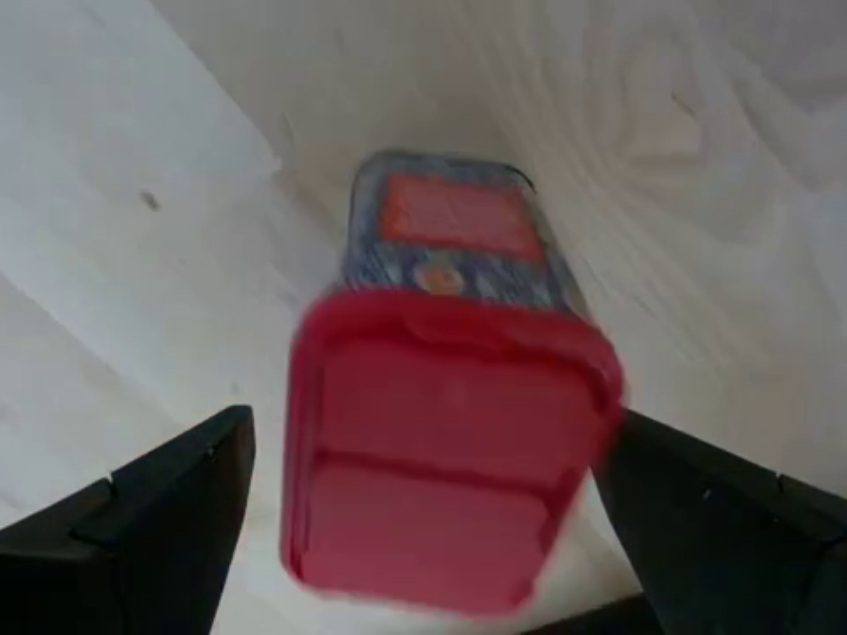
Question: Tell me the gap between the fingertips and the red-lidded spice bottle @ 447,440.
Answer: About 2.5 cm.

